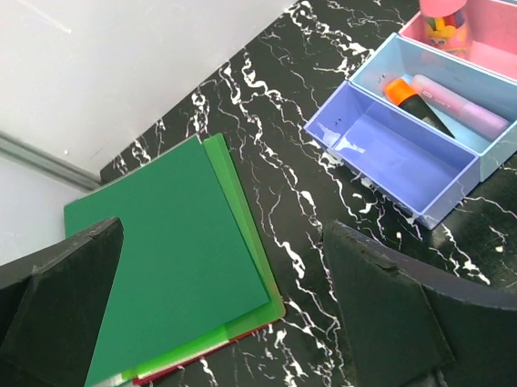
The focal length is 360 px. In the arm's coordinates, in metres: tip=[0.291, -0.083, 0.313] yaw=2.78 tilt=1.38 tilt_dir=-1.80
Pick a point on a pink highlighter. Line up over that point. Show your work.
Pink highlighter: at (473, 115)
Where the gripper would land: (377, 312)
Error right in the picture: about 0.138 m
Error up in the picture: about 0.189 m
Picture right, in the arm's axes = (cos(yaw), sin(yaw)) = (cos(2.78), sin(2.78)) = (-0.935, 0.354)
Picture up, in the arm's axes = (-sin(yaw), cos(yaw)) = (-0.354, -0.935)
Move = error right * picture right + error up * picture up = 0.138 * (-0.935, 0.354) + 0.189 * (-0.354, -0.935) = (-0.196, -0.128) m
New position = tip + move = (0.291, -0.083) + (-0.196, -0.128) = (0.095, -0.211) m
Length of the move = sqrt((-0.196)^2 + (-0.128)^2) = 0.234 m
Lined up already (within 0.02 m)? 0.234 >= 0.02, so no
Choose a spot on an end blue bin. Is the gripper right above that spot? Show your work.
End blue bin: at (417, 165)
Where the gripper would land: (377, 312)
Error right in the picture: about 0.074 m
Error up in the picture: about 0.156 m
Picture right, in the arm's axes = (cos(yaw), sin(yaw)) = (cos(2.78), sin(2.78)) = (-0.935, 0.354)
Picture up, in the arm's axes = (-sin(yaw), cos(yaw)) = (-0.354, -0.935)
Move = error right * picture right + error up * picture up = 0.074 * (-0.935, 0.354) + 0.156 * (-0.354, -0.935) = (-0.124, -0.120) m
New position = tip + move = (0.291, -0.083) + (-0.124, -0.120) = (0.167, -0.203) m
Length of the move = sqrt((-0.124)^2 + (-0.120)^2) = 0.173 m
Lined up (within 0.02 m)? 0.173 >= 0.02, so no
